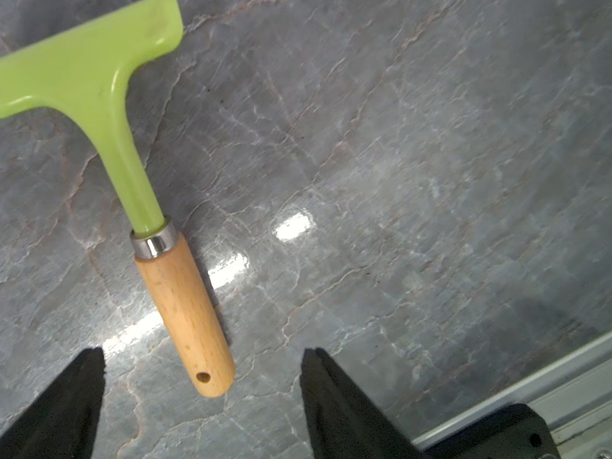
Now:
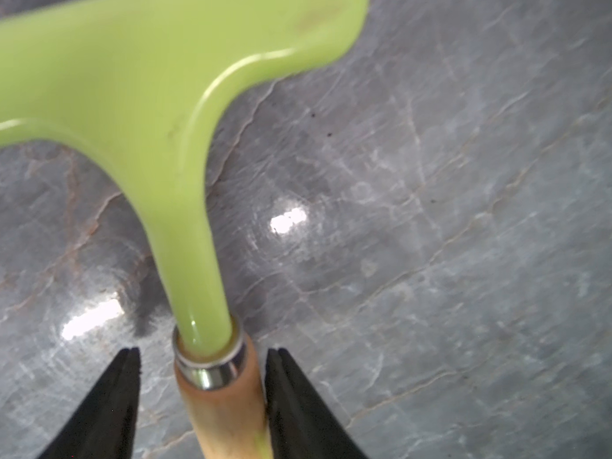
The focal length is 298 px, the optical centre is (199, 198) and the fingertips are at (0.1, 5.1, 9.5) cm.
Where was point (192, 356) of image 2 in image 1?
[137, 236]
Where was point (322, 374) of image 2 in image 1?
[256, 279]
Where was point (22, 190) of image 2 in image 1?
[34, 160]
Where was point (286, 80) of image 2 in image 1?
[187, 70]
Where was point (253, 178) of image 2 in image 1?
[178, 135]
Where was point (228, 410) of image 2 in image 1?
[165, 271]
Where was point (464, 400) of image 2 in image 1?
[373, 294]
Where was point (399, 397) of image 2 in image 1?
[320, 295]
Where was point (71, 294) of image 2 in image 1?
[69, 231]
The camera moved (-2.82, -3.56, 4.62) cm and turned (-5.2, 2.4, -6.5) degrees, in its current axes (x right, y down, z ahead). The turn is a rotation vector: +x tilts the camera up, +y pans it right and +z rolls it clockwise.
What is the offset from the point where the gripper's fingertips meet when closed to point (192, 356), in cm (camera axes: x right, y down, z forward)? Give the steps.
Match in image 1: (137, 236)
Lens distortion: small
With the camera's turn undone = (137, 236) rotated by (5.2, -2.4, 6.5) degrees = (122, 201)
Parallax in y = 201 - 356 = -155 px
Pixels from centre = 201 - 198 = 3 px
Depth = (focal length * move down - pixels from centre * move ahead) / parallax = (298 * (-3.56) - 3 * 4.62) / (-155) = (-1060.88 - 13.86) / (-155) = -1074.74 / (-155) = 6.9 cm
Right of the camera ~ -0.2 cm
Down from the camera ~ 3.4 cm
Offset = (right, down, depth) - fingertips = (-0.2, 3.4, 6.9) - (0.1, 5.1, 9.5) = (-0.3, -1.7, -2.6) cm
Between the fingers? no
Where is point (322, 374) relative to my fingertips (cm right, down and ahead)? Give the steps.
Match in image 1: (256, 279)
Lens distortion: small
With the camera's turn undone = (256, 279) rotated by (5.2, -2.4, 6.5) degrees = (234, 255)
Parallax in y = 255 - 374 = -119 px
Pixels from centre = 255 - 198 = 57 px
Depth = (focal length * move down - pixels from centre * move ahead) / parallax = (298 * (-3.56) - 57 * 4.62) / (-119) = (-1060.88 - 263.34) / (-119) = -1324.22 / (-119) = 11.1 cm
Right of the camera ~ 4.6 cm
Down from the camera ~ 6.1 cm
Offset = (right, down, depth) - fingertips = (4.6, 6.1, 11.1) - (0.1, 5.1, 9.5) = (4.5, 1.0, 1.6) cm
Between the fingers? maybe
